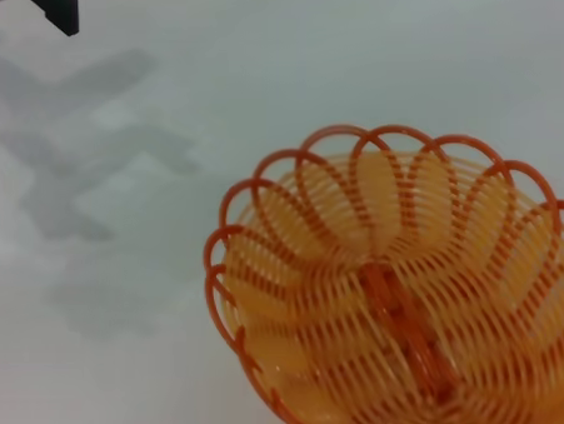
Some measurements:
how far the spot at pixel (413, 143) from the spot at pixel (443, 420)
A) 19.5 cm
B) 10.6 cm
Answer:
A
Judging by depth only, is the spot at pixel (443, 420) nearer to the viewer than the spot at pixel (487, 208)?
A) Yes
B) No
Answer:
A
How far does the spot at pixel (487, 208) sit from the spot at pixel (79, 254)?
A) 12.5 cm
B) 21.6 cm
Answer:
B
